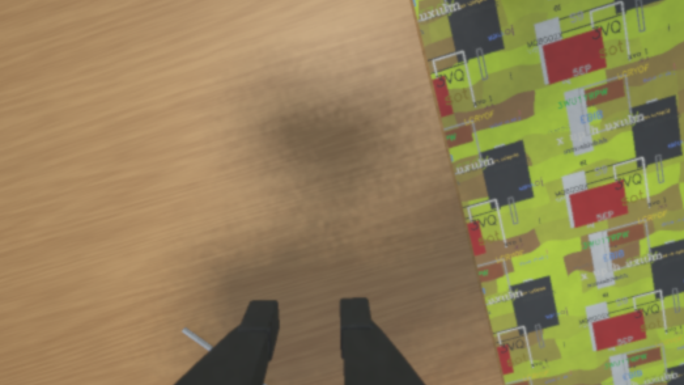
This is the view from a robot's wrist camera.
**How far forward, along the gripper's axis, is the spot at (29,159) from the tips of the jaws? Tell me briefly.**
Roughly 9.9 cm ahead of the tips.

**Tell me the horizontal and vertical moves to align the end effector with the spot at (29,159). Answer in a sentence.**
Move 15.0 cm to the left and 3.6 cm up.

